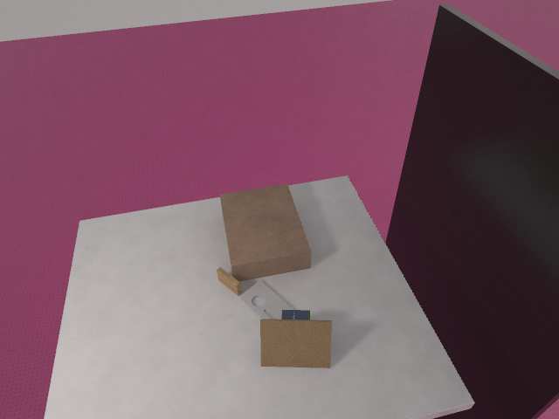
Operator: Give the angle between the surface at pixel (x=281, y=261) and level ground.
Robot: Approximately 89°.
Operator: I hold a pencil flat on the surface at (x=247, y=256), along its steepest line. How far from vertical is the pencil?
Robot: Approximately 90°.
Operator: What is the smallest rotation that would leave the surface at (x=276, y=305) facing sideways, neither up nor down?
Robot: Approximately 90°.
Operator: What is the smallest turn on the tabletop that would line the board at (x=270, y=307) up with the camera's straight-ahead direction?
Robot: Approximately 42°.
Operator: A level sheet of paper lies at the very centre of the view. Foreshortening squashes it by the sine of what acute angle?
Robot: Approximately 44°.
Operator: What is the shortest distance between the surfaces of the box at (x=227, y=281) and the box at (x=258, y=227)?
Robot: Approximately 0.007 m.
